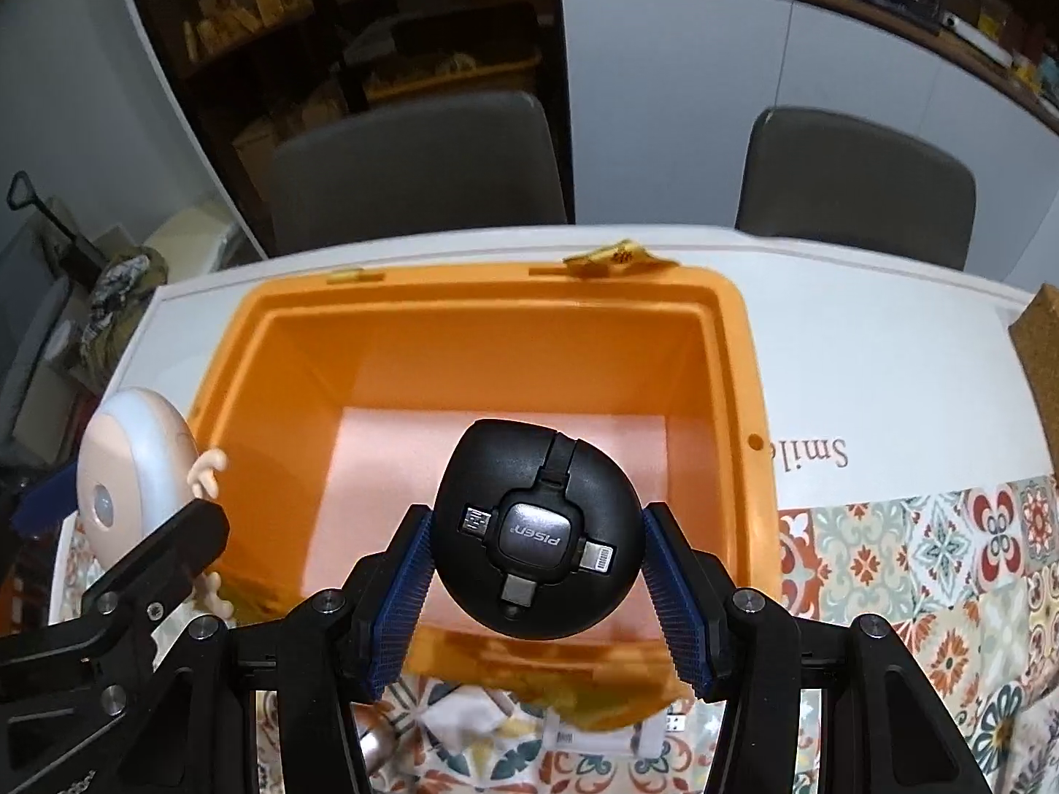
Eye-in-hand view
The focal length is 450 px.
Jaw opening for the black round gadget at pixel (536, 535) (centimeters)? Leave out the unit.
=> 5
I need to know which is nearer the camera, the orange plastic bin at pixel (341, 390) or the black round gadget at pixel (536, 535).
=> black round gadget
